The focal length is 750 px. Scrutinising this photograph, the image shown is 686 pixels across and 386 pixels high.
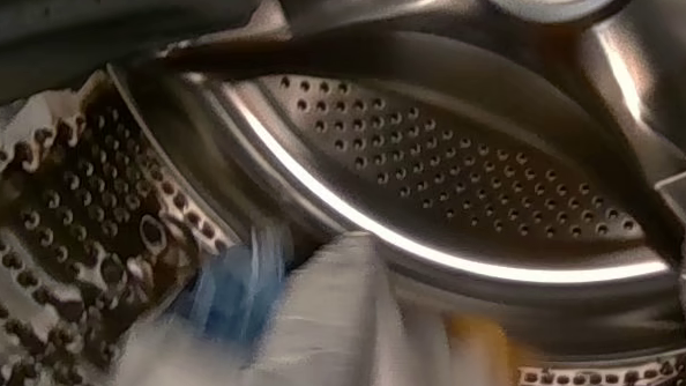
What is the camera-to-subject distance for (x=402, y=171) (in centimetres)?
56.4

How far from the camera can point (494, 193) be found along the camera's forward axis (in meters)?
0.55

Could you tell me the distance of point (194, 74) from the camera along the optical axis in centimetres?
54.6

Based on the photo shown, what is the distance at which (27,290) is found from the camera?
0.39 m

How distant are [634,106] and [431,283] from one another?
19.0cm

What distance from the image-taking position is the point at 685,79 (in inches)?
18.82

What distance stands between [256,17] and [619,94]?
25.2cm

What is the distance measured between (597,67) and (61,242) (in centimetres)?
34.0

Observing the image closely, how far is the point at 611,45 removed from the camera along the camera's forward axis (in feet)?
1.58

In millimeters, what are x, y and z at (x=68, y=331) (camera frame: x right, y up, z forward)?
(-133, -69, 390)

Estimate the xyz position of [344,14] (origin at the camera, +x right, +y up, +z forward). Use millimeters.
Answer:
(4, 119, 526)

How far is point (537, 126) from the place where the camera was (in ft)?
1.70

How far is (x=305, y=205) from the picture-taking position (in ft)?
1.82

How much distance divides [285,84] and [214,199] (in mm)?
102

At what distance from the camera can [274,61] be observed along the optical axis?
55.2cm

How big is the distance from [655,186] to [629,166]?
0.02 m

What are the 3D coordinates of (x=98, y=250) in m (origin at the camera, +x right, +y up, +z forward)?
(-0.132, -0.033, 0.437)
